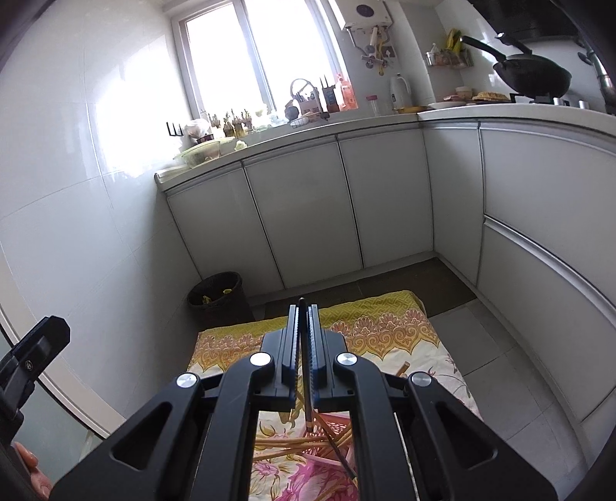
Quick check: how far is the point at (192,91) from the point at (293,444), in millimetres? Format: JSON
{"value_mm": 1906}
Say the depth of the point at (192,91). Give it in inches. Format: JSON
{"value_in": 49.4}
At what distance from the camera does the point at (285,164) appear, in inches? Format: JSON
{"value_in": 36.2}
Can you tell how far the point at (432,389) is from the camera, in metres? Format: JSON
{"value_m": 0.058}
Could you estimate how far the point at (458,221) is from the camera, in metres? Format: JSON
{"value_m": 0.823}
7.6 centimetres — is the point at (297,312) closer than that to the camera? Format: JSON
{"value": false}
